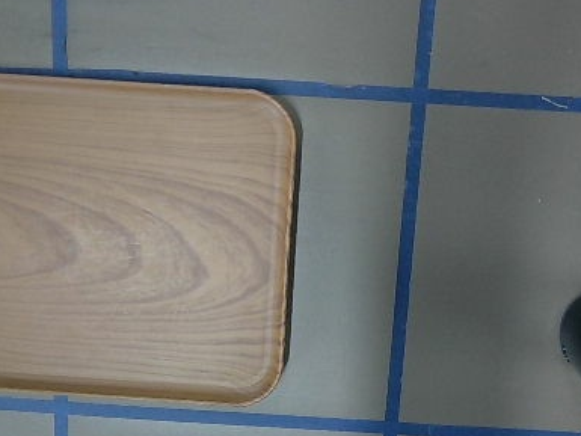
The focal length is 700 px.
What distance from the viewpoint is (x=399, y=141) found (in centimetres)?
47.7

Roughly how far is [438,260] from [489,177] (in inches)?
2.66

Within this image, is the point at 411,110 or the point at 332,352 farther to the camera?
the point at 332,352

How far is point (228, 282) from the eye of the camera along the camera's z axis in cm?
49.8

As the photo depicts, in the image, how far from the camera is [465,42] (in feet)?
1.525

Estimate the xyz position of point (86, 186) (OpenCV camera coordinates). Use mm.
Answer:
(-141, -22, 492)

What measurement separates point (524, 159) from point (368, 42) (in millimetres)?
133

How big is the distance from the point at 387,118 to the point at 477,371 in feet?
0.637

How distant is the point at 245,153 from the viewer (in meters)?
0.482

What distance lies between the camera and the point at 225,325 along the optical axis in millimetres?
503

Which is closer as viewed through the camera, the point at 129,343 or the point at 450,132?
the point at 450,132

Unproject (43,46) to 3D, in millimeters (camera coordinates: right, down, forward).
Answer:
(-167, -116, 478)

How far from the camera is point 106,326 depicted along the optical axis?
50.8cm

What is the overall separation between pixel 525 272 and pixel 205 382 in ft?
0.796

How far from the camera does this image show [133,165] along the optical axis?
1.601 ft

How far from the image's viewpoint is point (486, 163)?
0.477 metres

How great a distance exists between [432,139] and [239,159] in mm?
133

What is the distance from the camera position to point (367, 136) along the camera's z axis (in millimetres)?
478

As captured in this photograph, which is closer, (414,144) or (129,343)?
(414,144)

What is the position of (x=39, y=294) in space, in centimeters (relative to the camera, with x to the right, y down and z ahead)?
(-17.9, 5.5, 50.6)

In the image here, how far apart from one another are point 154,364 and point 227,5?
0.258 meters
